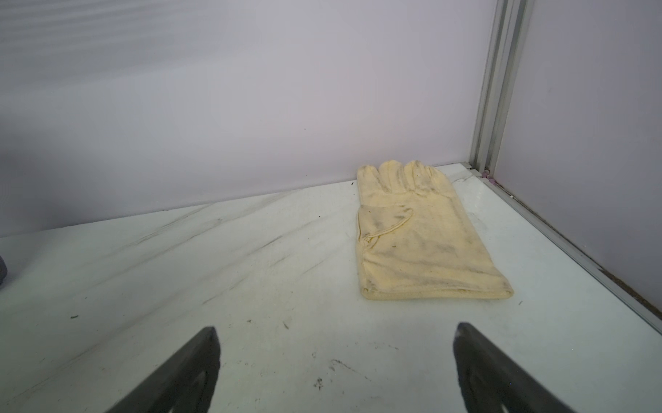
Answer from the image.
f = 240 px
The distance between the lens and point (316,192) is 0.395 metres.
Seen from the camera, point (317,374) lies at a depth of 0.190 metres.
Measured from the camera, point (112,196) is 0.427 metres away.
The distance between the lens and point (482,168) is 0.432 metres.
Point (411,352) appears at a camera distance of 0.194 metres.
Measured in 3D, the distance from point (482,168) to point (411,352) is 0.358 metres.
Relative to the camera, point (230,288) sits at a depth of 0.266 metres.
